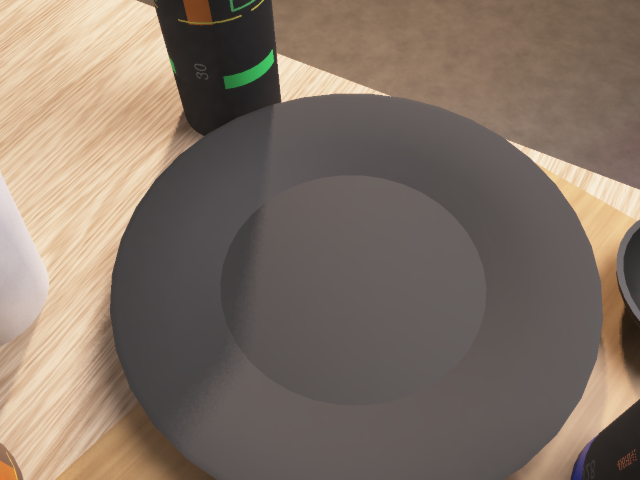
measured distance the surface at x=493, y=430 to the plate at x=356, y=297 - 8.6 cm
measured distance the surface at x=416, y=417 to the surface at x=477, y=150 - 14.9 cm
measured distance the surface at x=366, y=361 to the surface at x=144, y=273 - 11.2 cm
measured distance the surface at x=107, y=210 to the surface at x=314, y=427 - 16.9 cm
